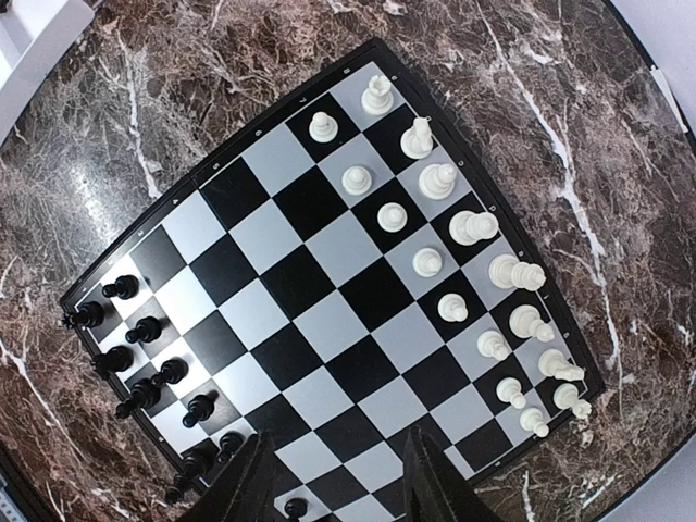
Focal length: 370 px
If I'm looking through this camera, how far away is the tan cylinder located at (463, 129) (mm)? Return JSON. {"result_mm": null}
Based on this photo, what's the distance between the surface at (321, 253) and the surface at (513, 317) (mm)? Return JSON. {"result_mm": 118}
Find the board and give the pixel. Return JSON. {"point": [326, 272]}
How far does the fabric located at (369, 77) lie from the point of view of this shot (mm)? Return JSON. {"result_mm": null}
